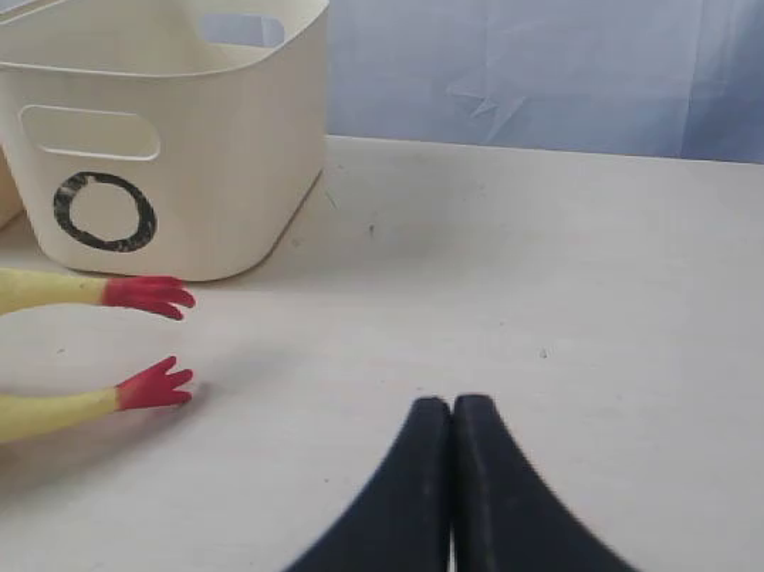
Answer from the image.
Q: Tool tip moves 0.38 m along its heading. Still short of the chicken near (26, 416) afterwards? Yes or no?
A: no
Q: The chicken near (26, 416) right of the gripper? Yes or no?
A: no
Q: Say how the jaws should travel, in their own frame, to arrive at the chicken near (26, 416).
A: left: 0.192 m, down: 0.108 m and forward: 0.178 m
